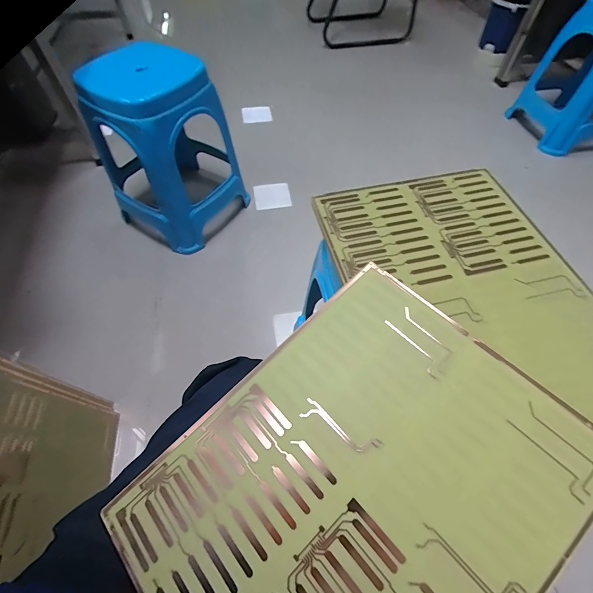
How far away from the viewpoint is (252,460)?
0.362 metres

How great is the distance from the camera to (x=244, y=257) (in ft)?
4.854

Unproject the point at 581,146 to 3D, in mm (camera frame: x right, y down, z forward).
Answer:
(1227, -644, 1426)

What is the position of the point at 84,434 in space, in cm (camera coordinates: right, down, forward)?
(-45.8, 29.9, 71.7)

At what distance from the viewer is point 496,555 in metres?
0.300

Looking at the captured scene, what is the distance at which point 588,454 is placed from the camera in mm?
321

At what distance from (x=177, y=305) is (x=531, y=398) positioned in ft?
4.887

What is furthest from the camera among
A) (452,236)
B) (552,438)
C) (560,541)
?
(452,236)

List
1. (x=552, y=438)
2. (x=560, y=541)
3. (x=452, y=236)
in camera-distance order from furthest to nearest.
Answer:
1. (x=452, y=236)
2. (x=552, y=438)
3. (x=560, y=541)

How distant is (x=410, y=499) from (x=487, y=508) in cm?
7.0

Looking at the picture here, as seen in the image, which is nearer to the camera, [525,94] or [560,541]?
[560,541]

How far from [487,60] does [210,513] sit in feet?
7.926

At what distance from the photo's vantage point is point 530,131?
4.963 feet

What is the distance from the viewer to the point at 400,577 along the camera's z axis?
0.991 ft

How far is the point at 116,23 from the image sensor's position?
1.980 meters

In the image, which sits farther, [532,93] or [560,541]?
[532,93]

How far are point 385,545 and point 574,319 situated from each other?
1.195 ft

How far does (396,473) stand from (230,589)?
193 millimetres

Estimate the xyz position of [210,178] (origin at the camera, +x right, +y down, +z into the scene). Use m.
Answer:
(-0.367, -0.504, 1.418)

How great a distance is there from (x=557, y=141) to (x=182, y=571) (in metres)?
1.848

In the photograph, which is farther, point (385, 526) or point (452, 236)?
point (452, 236)

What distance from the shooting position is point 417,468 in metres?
0.338

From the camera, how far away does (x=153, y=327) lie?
157.8cm
